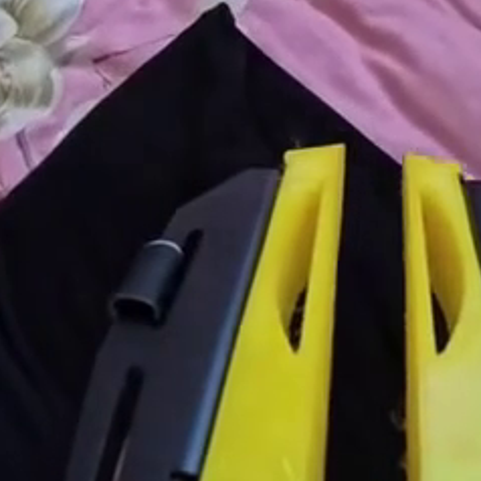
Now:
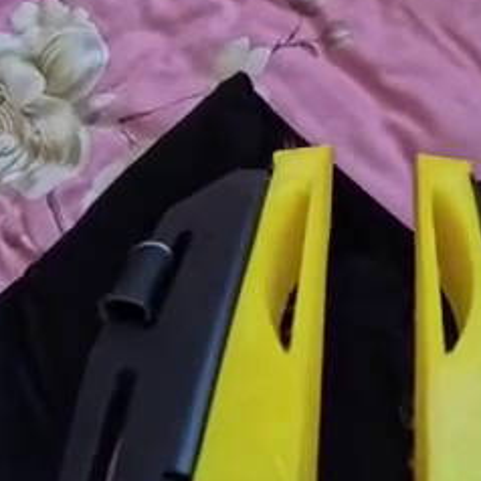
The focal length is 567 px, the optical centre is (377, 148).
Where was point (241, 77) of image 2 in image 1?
[222, 10]
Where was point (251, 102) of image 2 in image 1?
[233, 34]
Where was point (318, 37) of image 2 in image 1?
out of view
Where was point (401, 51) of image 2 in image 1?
out of view
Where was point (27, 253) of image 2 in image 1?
out of view
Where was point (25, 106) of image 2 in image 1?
out of view
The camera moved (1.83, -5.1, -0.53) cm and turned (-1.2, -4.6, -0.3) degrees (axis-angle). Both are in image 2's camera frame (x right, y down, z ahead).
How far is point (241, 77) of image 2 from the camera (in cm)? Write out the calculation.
In image 1: (222, 10)
Lens distortion: too large to triangulate
Depth by eye ≈ 36.2 cm
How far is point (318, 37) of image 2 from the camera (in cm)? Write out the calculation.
In image 1: out of view, so can't triangulate
Depth by eye ≈ 41.8 cm
